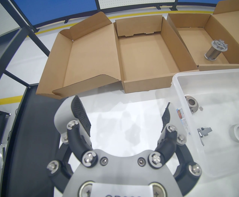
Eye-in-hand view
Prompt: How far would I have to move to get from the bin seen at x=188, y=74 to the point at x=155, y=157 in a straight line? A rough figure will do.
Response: 8 inches

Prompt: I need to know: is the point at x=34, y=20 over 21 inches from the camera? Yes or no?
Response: Yes

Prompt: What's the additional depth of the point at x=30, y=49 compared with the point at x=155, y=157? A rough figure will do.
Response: 43 inches

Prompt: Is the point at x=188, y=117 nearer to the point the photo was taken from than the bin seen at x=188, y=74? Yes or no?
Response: Yes

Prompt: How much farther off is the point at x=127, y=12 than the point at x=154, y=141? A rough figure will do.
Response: 40 inches

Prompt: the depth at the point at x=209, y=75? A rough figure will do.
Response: 8 inches

